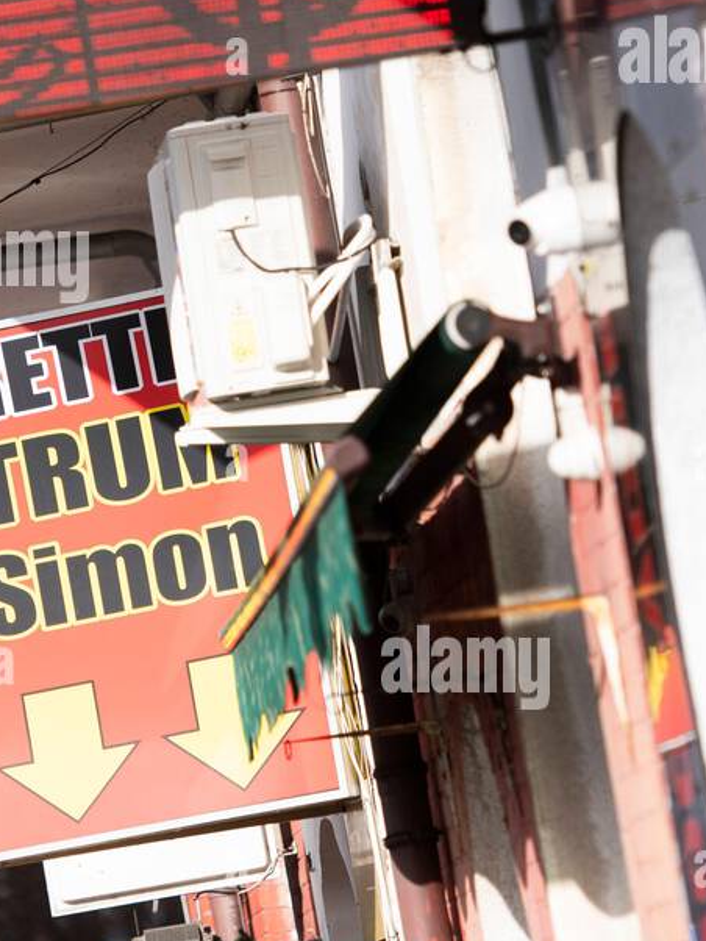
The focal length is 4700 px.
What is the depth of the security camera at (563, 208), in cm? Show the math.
Opposite edges: (506, 227), (620, 226)
Actual size ≈ 33.9 cm
Apparent size = sqrt((620 - 506)^2 + (227 - 226)^2) = 114 px
Depth = focal length * actual size / apparent size = 4700 * 33.9 / 114 = 1397.6 cm
